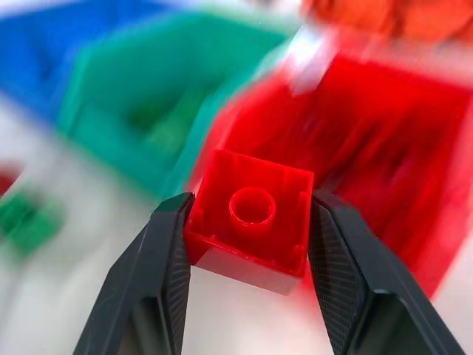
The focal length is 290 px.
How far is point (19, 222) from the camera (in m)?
0.181
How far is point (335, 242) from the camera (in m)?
0.069
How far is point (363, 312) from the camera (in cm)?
5.8
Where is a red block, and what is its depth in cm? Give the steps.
Position in the image: (247, 227)
Endpoints: (237, 279), (267, 161)
Span in the image = √((267 - 237)² + (279 - 161)²) = 122 px
True span ≈ 3.6 cm
Distance = focal length × true span / span in the image = 290 × 3.6 / 122 = 8.6 cm
